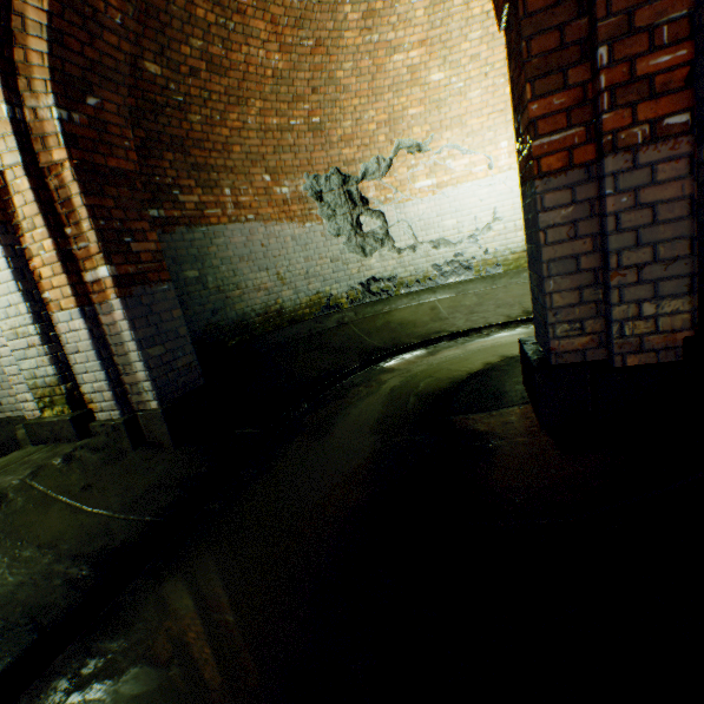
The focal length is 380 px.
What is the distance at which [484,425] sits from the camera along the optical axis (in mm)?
2717

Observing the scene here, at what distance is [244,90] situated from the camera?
5.10m

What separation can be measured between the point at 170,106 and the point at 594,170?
4609 millimetres

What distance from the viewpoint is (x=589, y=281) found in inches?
85.9

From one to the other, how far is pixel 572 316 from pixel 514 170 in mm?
5305

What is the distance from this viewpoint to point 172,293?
3.74 meters

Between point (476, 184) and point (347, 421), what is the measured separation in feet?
17.0

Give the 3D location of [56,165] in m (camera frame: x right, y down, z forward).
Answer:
(-2.34, -1.47, 2.98)

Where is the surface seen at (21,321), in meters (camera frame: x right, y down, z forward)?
(-2.81, -0.26, 3.19)

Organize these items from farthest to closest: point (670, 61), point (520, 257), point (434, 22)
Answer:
point (520, 257), point (434, 22), point (670, 61)

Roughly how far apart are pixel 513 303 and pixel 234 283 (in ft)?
14.9

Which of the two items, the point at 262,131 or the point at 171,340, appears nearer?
the point at 171,340

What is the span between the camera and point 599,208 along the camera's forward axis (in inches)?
80.1

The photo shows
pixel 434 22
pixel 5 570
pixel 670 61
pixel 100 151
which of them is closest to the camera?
pixel 670 61

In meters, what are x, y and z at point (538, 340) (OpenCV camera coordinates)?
(1.37, -0.09, 2.78)

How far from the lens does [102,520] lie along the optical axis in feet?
8.22

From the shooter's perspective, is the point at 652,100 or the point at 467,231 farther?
the point at 467,231

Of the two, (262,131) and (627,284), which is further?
(262,131)

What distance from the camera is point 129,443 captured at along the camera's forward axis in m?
3.28

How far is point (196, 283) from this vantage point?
16.1 feet

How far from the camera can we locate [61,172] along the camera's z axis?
2988 millimetres

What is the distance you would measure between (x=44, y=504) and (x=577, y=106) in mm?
4109

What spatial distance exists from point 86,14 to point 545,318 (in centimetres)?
395
